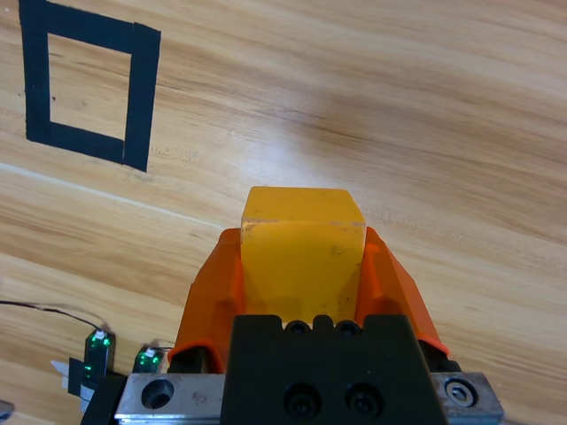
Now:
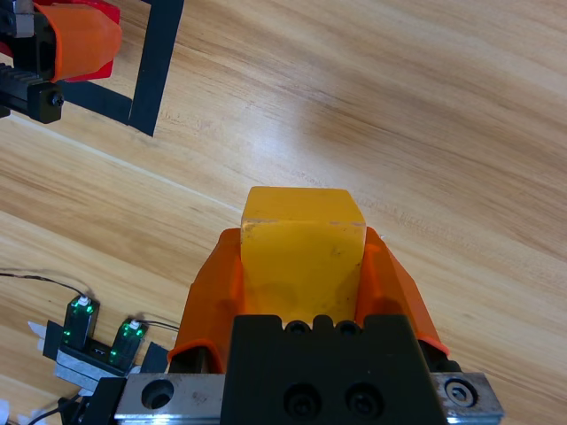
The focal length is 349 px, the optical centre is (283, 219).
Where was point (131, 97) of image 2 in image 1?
[123, 139]
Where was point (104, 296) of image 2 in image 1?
[119, 328]
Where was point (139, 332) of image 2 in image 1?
[155, 359]
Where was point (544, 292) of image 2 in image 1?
[542, 275]
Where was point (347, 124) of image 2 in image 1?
[323, 137]
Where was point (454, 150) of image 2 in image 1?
[428, 148]
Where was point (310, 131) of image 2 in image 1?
[290, 148]
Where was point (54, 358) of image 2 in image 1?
[78, 394]
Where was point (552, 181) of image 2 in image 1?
[528, 166]
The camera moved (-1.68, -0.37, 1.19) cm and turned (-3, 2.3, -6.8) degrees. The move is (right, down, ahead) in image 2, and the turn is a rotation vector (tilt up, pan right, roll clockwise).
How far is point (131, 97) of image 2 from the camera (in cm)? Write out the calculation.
Match in image 1: (123, 139)
Lens distortion: small
Corrected for the turn = (123, 139) rotated by (3, -2.3, 6.8) degrees = (115, 98)
Parallax in x = 115 - 131 = -16 px
Pixels from centre = 115 - 283 = -168 px
Depth = (focal length * move right - pixels from centre * move ahead) / parallax = (349 * (-1.68) - (-168) * 1.19) / (-16) = (-586.32 - (-199.92)) / (-16) = -386.4 / (-16) = 24.1 cm
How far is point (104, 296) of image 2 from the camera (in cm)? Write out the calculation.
Match in image 1: (119, 328)
Lens distortion: small
Corrected for the turn = (119, 328) rotated by (3, -2.3, 6.8) degrees = (93, 289)
Parallax in x = 93 - 104 = -11 px
Pixels from centre = 93 - 283 = -190 px
Depth = (focal length * move right - pixels from centre * move ahead) / parallax = (349 * (-1.68) - (-190) * 1.19) / (-11) = (-586.32 - (-226.1)) / (-11) = -360.22 / (-11) = 32.7 cm
